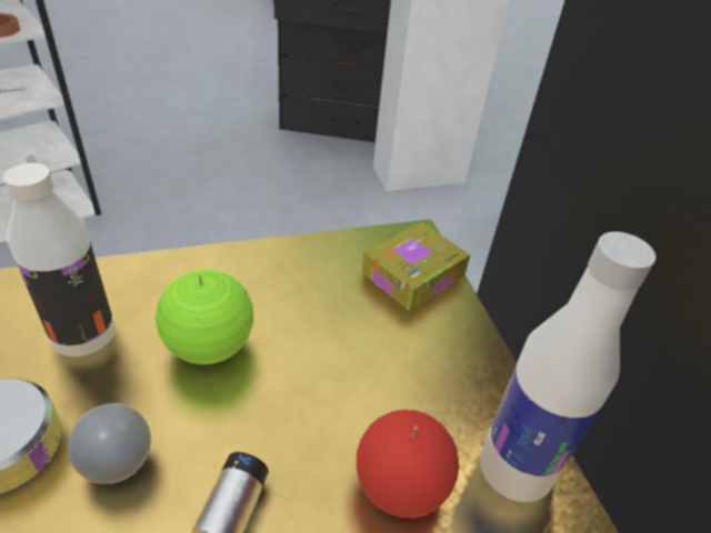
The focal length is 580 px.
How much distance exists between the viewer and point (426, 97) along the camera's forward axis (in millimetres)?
1842

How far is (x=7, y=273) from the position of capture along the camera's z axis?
58.9 cm

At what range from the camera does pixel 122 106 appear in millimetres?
2371

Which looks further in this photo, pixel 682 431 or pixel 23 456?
pixel 682 431

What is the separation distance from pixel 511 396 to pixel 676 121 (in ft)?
0.858

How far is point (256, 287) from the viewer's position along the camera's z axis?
0.602 m

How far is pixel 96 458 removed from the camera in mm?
401

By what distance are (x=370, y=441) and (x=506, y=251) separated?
41.3cm

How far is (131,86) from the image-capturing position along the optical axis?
2.505 metres

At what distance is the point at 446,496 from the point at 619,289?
0.626 feet

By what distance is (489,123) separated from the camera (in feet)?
8.177

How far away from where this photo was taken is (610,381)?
35.9cm

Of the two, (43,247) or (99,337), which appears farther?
(99,337)

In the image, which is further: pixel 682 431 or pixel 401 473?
pixel 682 431

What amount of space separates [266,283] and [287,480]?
0.719 feet

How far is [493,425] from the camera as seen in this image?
441 mm

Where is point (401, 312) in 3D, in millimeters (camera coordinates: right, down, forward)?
(47, 47, 590)

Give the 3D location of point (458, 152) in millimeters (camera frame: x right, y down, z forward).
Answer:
(357, -395, 2024)

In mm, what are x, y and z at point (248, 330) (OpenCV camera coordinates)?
(-93, 56, 507)

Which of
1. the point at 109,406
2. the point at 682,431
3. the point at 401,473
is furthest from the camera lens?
the point at 682,431

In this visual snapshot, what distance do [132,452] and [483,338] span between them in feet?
1.087

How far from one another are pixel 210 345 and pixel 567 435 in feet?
0.921

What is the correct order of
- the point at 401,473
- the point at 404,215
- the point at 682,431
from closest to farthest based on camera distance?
1. the point at 401,473
2. the point at 682,431
3. the point at 404,215
